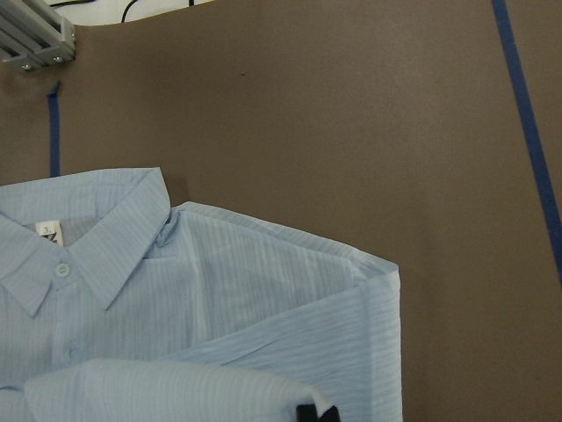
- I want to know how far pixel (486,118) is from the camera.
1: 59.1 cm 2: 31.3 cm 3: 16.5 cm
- 2
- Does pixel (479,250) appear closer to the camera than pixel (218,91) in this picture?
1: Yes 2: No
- 1
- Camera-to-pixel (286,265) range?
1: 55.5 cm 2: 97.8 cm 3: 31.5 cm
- 3
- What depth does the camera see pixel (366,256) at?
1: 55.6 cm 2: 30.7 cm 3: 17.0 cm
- 2
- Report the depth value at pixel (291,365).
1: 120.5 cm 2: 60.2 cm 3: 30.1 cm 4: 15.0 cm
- 3
